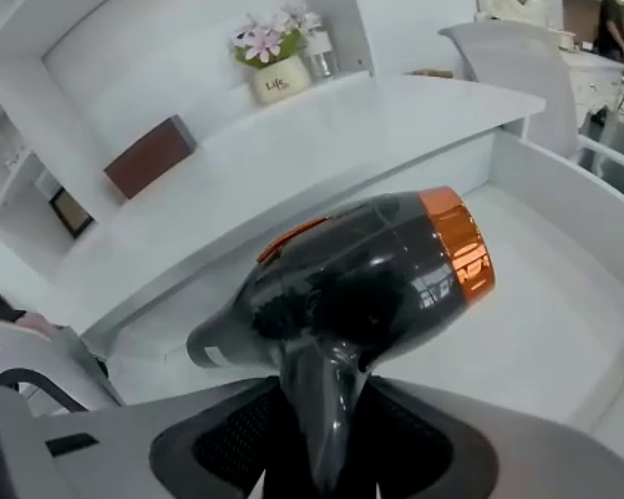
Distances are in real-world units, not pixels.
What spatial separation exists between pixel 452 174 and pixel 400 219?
0.22 m

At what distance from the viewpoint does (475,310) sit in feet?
0.56

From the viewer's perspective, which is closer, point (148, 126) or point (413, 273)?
point (413, 273)

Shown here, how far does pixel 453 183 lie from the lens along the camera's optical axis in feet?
0.81

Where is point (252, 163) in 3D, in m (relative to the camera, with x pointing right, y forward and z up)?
(-0.068, 0.247, 0.099)

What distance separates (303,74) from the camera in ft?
1.44

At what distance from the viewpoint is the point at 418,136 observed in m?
0.17

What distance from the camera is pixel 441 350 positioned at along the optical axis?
161 millimetres

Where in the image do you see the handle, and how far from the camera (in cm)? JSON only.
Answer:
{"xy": [325, 411], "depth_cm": 7.8}

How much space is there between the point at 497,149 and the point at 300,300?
0.32m

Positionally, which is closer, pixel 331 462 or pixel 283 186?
pixel 331 462

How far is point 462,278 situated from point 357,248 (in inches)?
1.78

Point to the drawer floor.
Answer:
(580, 315)

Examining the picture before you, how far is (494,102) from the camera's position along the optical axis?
0.19 meters

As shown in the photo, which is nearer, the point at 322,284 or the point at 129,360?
the point at 322,284

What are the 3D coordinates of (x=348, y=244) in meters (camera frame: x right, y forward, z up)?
(0.015, 0.093, 0.002)

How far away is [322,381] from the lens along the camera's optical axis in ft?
0.28

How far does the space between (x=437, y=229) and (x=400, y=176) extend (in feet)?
0.53

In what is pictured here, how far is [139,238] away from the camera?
0.789 feet
